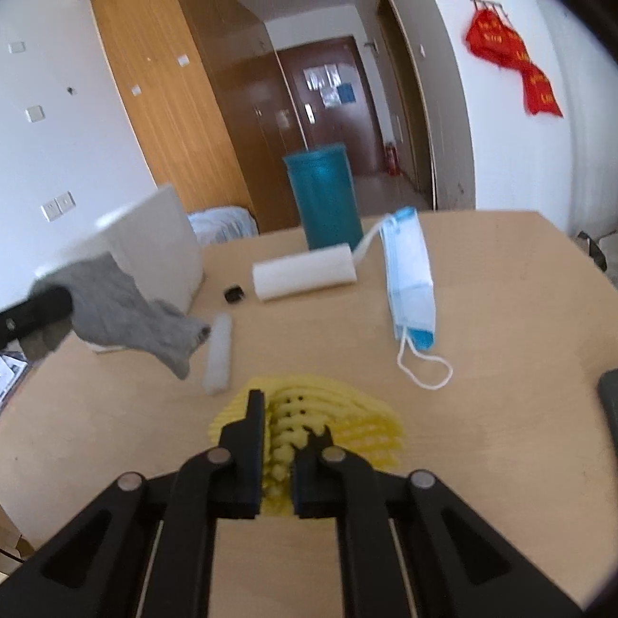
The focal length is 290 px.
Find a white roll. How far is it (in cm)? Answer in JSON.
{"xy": [327, 266], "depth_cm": 31.4}
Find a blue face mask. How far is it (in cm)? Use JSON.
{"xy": [407, 262], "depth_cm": 25.0}
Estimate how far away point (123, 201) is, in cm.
136.8
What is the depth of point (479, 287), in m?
0.254
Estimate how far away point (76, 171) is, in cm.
104.3
